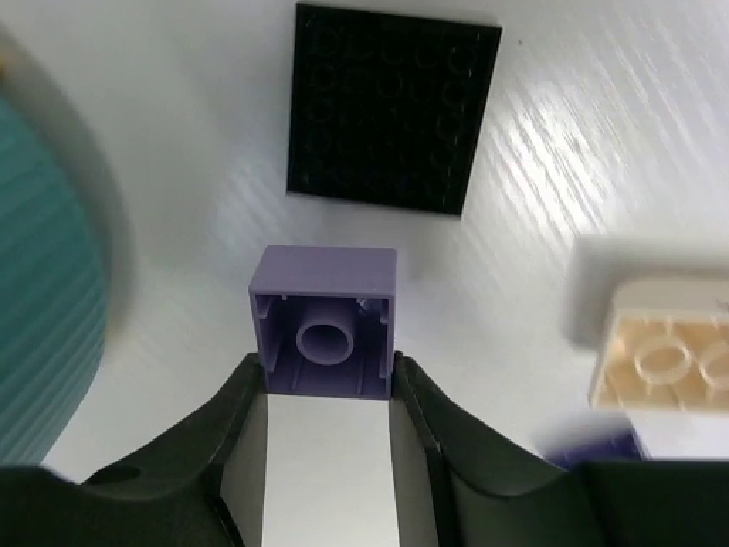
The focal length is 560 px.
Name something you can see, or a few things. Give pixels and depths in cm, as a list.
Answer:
- black plate (394, 106): 13.9 cm

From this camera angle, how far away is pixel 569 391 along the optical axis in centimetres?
18.0

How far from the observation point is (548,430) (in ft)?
0.620

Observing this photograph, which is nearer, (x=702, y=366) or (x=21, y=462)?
(x=21, y=462)

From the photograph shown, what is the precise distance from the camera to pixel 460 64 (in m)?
0.134

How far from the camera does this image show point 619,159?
143mm

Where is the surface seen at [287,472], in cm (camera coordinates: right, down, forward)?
(-3.0, 7.7, 21.3)

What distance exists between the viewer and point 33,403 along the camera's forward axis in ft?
0.399

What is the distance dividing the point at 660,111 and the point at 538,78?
0.030 metres

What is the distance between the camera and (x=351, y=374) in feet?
0.455

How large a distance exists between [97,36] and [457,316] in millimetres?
125

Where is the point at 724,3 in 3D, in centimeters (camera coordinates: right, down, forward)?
(7.8, -5.9, 12.5)

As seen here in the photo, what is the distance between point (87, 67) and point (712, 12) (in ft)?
0.494

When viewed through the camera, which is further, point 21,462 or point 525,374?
point 525,374

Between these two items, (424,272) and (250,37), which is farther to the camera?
(424,272)

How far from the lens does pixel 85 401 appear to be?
0.205m

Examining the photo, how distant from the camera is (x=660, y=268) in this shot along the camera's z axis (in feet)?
0.513

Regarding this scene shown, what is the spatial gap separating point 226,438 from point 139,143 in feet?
0.325
